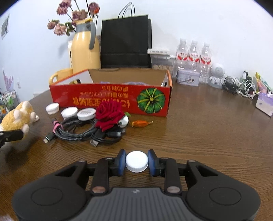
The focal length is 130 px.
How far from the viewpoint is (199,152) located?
0.612ft

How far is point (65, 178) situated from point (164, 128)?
0.687 ft

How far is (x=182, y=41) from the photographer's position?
0.52m

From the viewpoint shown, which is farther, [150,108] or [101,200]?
[150,108]

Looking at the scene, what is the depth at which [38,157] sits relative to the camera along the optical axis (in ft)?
0.55

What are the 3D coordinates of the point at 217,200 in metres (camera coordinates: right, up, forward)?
(0.037, -0.036, 0.041)

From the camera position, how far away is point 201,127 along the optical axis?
9.76 inches

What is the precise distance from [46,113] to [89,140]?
207 mm

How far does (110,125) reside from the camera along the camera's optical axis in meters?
0.21

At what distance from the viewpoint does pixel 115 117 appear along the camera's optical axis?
20.5 cm

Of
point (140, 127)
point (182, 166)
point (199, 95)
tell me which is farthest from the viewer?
point (199, 95)

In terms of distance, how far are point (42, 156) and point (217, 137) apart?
1.087ft

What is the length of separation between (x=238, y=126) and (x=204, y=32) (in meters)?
0.55

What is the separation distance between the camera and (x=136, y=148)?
19.7cm

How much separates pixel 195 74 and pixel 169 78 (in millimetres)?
302

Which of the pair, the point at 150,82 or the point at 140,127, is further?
the point at 150,82

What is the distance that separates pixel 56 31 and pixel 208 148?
777 millimetres

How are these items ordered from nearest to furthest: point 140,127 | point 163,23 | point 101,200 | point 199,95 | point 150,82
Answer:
point 101,200, point 140,127, point 199,95, point 150,82, point 163,23

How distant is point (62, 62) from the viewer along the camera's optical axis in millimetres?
769

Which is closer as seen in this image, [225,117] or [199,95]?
[225,117]

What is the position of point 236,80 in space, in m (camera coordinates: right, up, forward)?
(0.533, 0.229, 0.490)

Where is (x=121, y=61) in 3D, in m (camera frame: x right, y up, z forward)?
(-0.078, 0.306, 0.580)

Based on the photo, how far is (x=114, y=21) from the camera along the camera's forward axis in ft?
1.56
